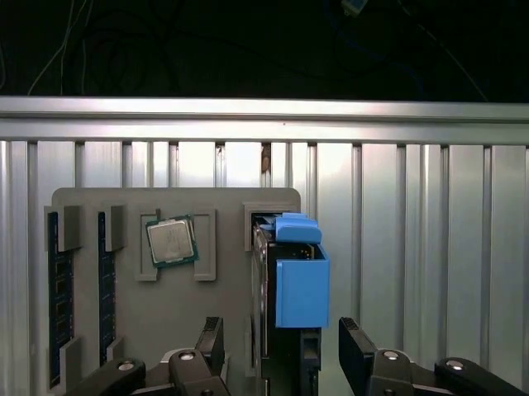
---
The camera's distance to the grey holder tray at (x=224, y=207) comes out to 274 mm.
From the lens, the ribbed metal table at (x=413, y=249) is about 291 mm away.
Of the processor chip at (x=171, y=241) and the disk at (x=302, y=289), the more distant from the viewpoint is the processor chip.
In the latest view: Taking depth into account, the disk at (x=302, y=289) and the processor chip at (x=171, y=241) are 162 mm apart.
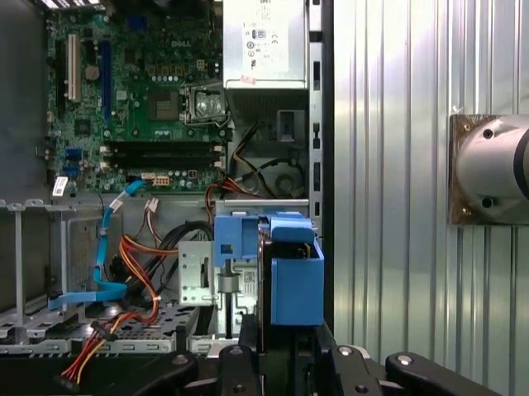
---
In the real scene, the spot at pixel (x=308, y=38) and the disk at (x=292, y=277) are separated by 255 mm, point to point.
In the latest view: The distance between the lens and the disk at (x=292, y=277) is 119 mm.
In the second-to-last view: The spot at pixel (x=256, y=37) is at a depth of 1068 mm.
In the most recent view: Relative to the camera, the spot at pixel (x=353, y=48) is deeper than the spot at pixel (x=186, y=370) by 366 mm.
